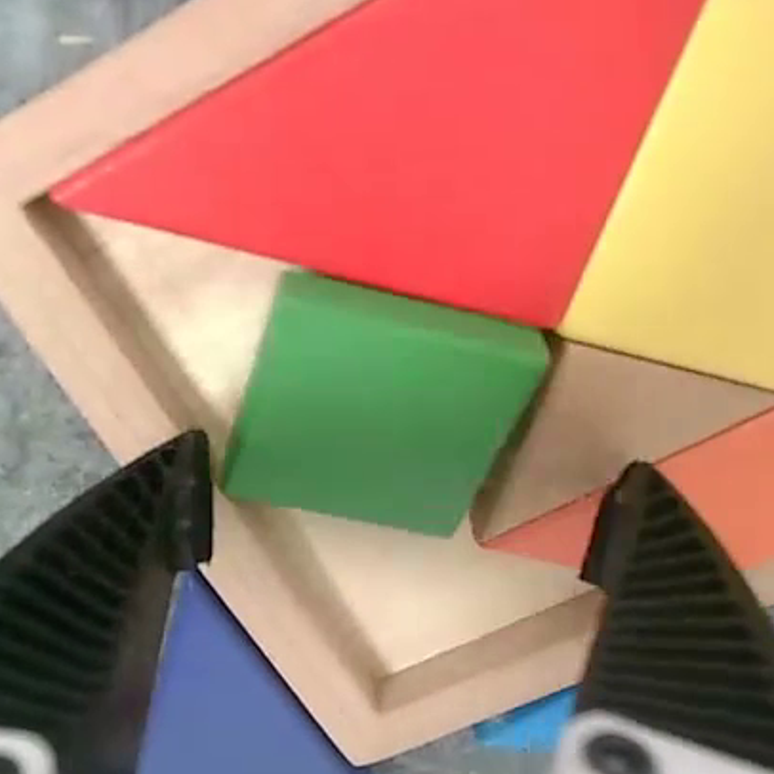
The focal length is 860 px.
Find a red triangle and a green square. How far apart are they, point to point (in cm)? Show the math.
Red triangle: at (424, 157), depth ≈ 11.1 cm
Green square: at (386, 403), depth ≈ 12.2 cm
Offset in the image plane ≈ 3.3 cm
Depth offset = 12.2 - 11.1 = 1.1 cm
Distance = sqrt(offset in the image plane^2 + depth offset^2) = sqrt(3.3^2 + 1.1^2) = 3.5 cm
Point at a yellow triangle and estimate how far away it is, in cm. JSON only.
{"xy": [748, 193], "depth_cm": 11.3}
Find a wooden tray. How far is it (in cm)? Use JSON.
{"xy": [138, 117], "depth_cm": 11.0}
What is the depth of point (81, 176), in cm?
11.2
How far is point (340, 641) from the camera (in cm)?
15.2
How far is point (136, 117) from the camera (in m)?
0.11
